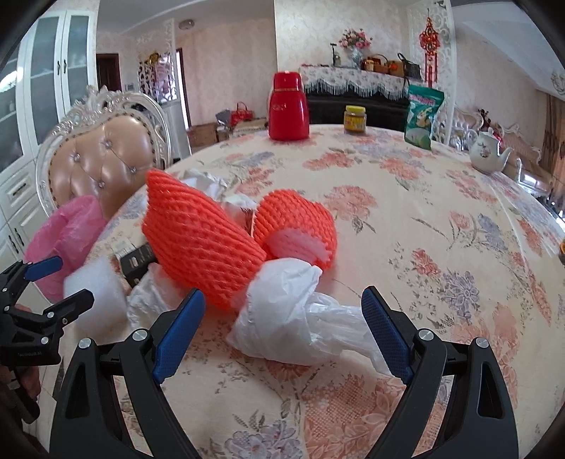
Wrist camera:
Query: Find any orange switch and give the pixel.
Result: The camera can't see the orange switch from here.
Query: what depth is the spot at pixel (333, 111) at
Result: around 202.6 cm
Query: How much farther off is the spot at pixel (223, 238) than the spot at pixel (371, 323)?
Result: around 5.2 cm
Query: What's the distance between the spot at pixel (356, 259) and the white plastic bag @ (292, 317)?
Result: around 14.1 cm
